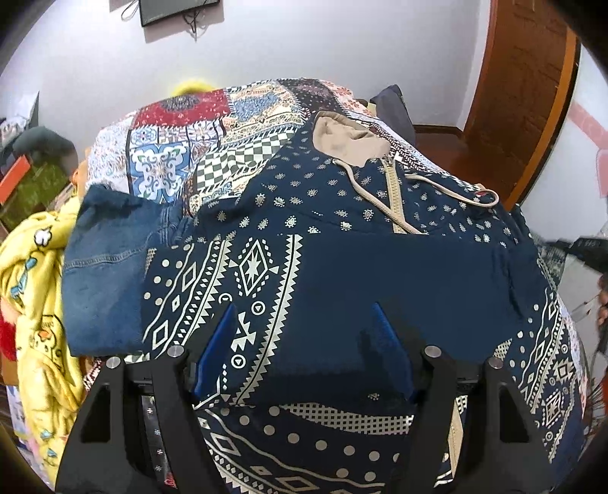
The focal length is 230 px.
(1) Has the spot at column 320, row 143 got more than 600 mm of space between it and the camera? Return a boolean.
Solution: False
(2) Give the depth of the spot at column 298, row 338 relative to the camera.
Solution: 169 mm
(3) Let me know whether the spot at column 313, row 307 is farther from the camera than 400 mm. Return a boolean.
Solution: False
(4) Estimate the distance from the camera to the spot at column 151, row 334.
Solution: 156 mm
(5) What's the distance from my viewpoint to the spot at column 181, row 322?
Solution: 170 mm
(6) depth of the spot at column 259, row 209
Solution: 223 mm
(7) Give me the depth of the spot at column 237, row 80.
Solution: 997 mm
(8) Work out how far the spot at column 237, row 80 is from the spot at column 320, row 143.
Solution: 1044 mm
